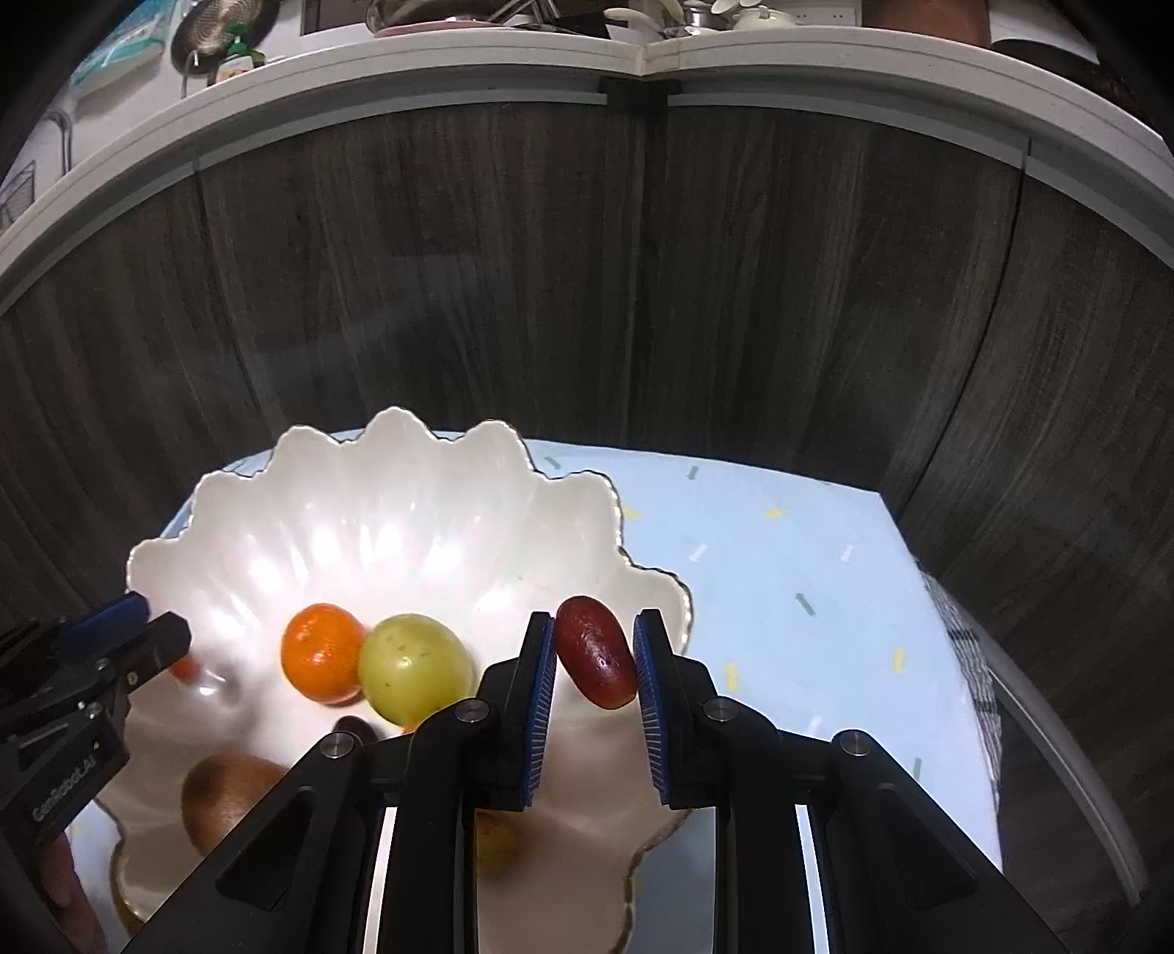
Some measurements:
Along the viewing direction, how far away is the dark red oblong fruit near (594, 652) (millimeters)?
approximately 107 millimeters
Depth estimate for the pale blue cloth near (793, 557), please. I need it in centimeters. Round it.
approximately 25 centimeters
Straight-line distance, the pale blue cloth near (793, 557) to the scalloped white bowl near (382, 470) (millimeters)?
approximately 238 millimeters
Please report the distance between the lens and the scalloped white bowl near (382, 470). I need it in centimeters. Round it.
approximately 23 centimeters
